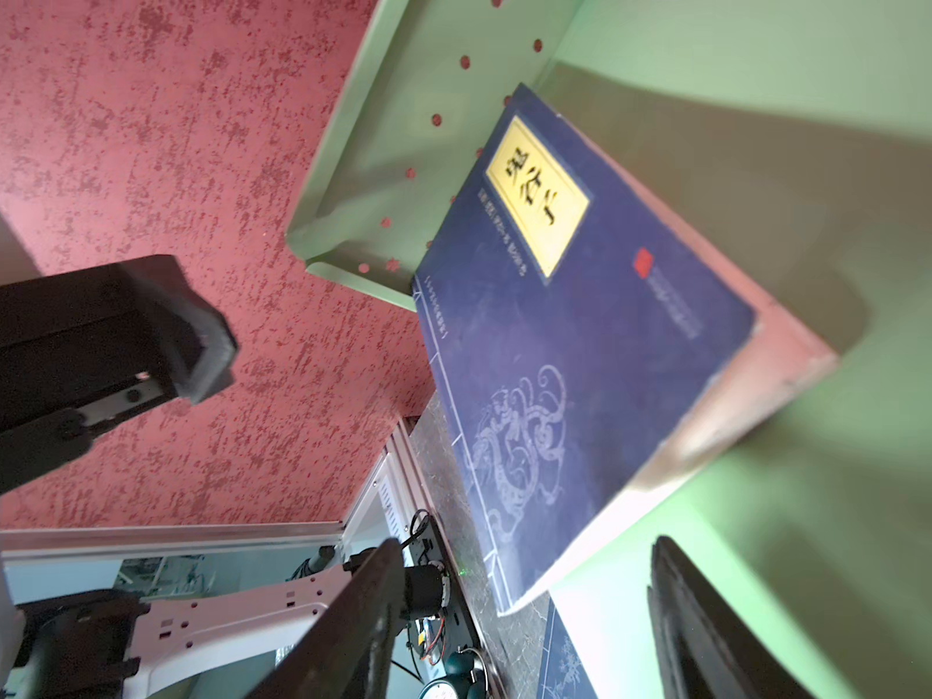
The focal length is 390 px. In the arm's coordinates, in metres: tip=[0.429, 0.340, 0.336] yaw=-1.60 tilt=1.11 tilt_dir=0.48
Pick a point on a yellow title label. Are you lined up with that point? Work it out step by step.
Yellow title label: at (543, 197)
Spot straight below the gripper: (623, 560)
Offset right in the image ≈ -0.007 m
Offset up in the image ≈ 0.127 m
Image right, in the arm's axes = (cos(yaw), sin(yaw)) = (cos(-1.60), sin(-1.60)) = (-0.029, -1.000)
Image up, in the arm's axes = (-sin(yaw), cos(yaw)) = (1.000, -0.029)
Move = offset right × image right + offset up × image up = -0.007 × (-0.029, -1.000) + 0.127 × (1.000, -0.029) = (0.127, 0.003) m
Target = tip + move = (0.429, 0.340) + (0.127, 0.003) = (0.556, 0.343) m
Length of the move = √(0.127² + 0.003²) = 0.127 m
Lined up (within 0.02 m)? 0.127 ≥ 0.02, so no
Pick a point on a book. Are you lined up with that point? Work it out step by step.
Book: at (613, 353)
Spot straight below the gripper: (623, 560)
Offset right in the image ≈ 0.019 m (as if seen from straight overhead; perspective puts the point's pixel left of the landing spot)
Offset up in the image ≈ 0.054 m
Image right, in the arm's axes = (cos(yaw), sin(yaw)) = (cos(-1.60), sin(-1.60)) = (-0.029, -1.000)
Image up, in the arm's axes = (-sin(yaw), cos(yaw)) = (1.000, -0.029)
Move = offset right × image right + offset up × image up = 0.019 × (-0.029, -1.000) + 0.054 × (1.000, -0.029) = (0.053, -0.021) m
Target = tip + move = (0.429, 0.340) + (0.053, -0.021) = (0.482, 0.319) m
Length of the move = √(0.053² + (-0.021)²) = 0.057 m
Lined up (within 0.02 m)? 0.057 ≥ 0.02, so no
